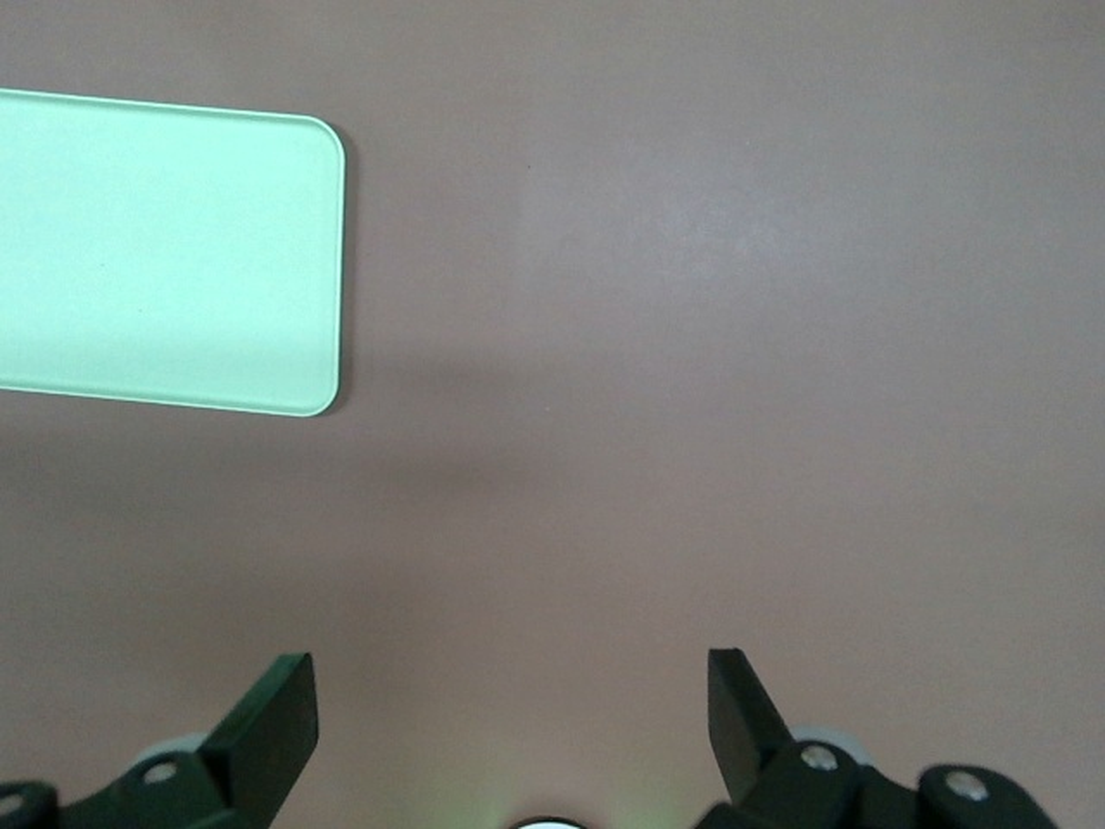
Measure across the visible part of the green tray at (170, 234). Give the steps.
True size ~ 26.9 cm
Opposite edges: (154, 401), (180, 105)
Size in pixels = sqrt((180 - 154)**2 + (401 - 105)**2) = 297 px
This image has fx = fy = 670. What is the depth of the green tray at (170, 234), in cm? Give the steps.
Distance = focal length * true size / size in pixels = 670 * 26.9 / 297 = 60.7 cm
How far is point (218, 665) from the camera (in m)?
0.686
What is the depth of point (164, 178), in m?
0.594
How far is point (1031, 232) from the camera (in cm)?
57.4
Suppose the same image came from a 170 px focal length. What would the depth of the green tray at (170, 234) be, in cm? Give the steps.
Distance = focal length * true size / size in pixels = 170 * 26.9 / 297 = 15.4 cm
